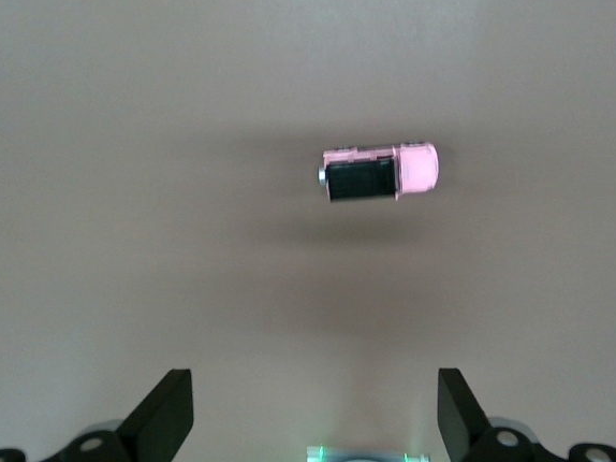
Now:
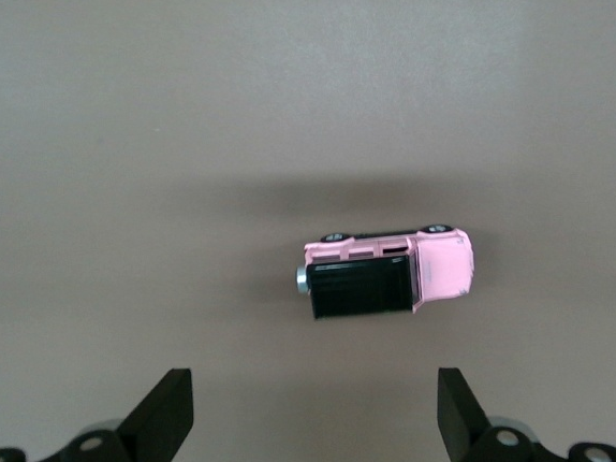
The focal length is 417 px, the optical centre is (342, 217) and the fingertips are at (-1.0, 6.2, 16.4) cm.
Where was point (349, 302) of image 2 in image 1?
[353, 190]
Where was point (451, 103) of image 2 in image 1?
[427, 55]
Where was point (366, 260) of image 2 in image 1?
[365, 162]
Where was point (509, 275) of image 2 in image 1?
[464, 179]
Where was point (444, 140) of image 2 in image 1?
[421, 81]
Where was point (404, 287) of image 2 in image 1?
[389, 181]
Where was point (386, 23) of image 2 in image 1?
out of view
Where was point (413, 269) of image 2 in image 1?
[396, 169]
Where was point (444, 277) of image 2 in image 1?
[418, 176]
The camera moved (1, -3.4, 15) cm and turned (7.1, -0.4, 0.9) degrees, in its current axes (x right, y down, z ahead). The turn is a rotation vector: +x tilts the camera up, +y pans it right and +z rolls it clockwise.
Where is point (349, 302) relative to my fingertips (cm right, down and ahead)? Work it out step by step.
In image 1: (353, 190)
Lens distortion: small
Without the rotation = (353, 190) rotated by (-7.1, 0.4, -0.9) degrees = (356, 242)
Shift in y = 242 - 302 = -60 px
Pixels from centre = 242 - 217 = 25 px
Depth = (focal length * move down - pixels from centre * move ahead) / shift = (417 * (-3.4) - 25 * 15) / (-60) = (-1417.8 - 375) / (-60) = -1792.8 / (-60) = 29.9 cm
Right of the camera = (x - centre x) * depth / focal length = (349 - 342) * 29.9 / 417 = 0.5 cm
Down from the camera = (y - centre y) * depth / focal length = (302 - 217) * 29.9 / 417 = 6.1 cm
Offset = (right, down, depth) - fingertips = (0.5, 6.1, 29.9) - (-1.0, 6.2, 16.4) = (1.5, -0.1, 13.5) cm
Is that point where the fingertips would close? no
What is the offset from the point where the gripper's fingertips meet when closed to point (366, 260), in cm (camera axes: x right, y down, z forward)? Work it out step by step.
In image 1: (365, 162)
Lens distortion: small
Without the rotation = (365, 162) rotated by (-7.1, 0.4, -0.9) degrees = (367, 214)
Shift in y = 214 - 260 = -46 px
Pixels from centre = 214 - 217 = -3 px
Depth = (focal length * move down - pixels from centre * move ahead) / shift = (417 * (-3.4) - (-3) * 15) / (-46) = (-1417.8 - (-45)) / (-46) = -1372.8 / (-46) = 29.8 cm
Right of the camera = (x - centre x) * depth / focal length = (366 - 342) * 29.8 / 417 = 1.7 cm
Down from the camera = (y - centre y) * depth / focal length = (260 - 217) * 29.8 / 417 = 3.1 cm
Offset = (right, down, depth) - fingertips = (1.7, 3.1, 29.8) - (-1.0, 6.2, 16.4) = (2.7, -3.1, 13.4) cm
Is that point where the fingertips would close? no
